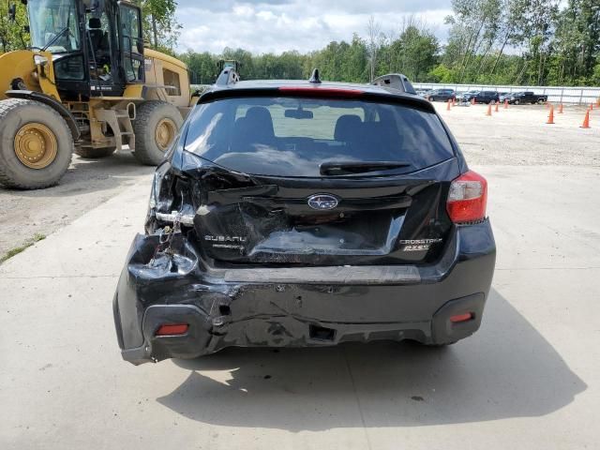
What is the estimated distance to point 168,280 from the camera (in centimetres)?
254

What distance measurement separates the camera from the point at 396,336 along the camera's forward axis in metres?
2.66

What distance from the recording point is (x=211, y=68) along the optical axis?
3838 cm

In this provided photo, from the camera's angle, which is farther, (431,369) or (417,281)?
(431,369)

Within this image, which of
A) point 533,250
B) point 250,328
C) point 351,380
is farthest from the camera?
point 533,250

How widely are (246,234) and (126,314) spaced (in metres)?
0.75

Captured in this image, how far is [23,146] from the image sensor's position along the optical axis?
325 inches

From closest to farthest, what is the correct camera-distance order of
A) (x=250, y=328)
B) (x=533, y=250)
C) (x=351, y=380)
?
(x=250, y=328) < (x=351, y=380) < (x=533, y=250)

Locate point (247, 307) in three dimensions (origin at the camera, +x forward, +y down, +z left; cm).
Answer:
(251, 40, 25)

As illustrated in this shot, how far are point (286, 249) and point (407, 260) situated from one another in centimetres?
63

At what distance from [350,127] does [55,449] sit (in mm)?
2276

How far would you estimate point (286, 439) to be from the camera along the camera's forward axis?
2.58 m

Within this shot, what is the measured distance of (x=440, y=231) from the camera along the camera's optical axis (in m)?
2.73

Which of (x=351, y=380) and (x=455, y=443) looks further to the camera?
(x=351, y=380)

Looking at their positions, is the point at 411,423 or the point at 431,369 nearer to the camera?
the point at 411,423

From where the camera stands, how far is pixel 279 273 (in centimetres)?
255

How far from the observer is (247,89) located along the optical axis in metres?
3.07

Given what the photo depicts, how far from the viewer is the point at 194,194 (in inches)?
104

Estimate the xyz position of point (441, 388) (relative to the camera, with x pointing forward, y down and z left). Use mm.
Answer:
(3053, 972, -839)

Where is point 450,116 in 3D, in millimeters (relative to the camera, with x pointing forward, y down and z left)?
(28844, -6080, -8449)

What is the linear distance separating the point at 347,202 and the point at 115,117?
28.6 feet

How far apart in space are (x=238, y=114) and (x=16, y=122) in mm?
6538

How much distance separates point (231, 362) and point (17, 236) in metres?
3.97
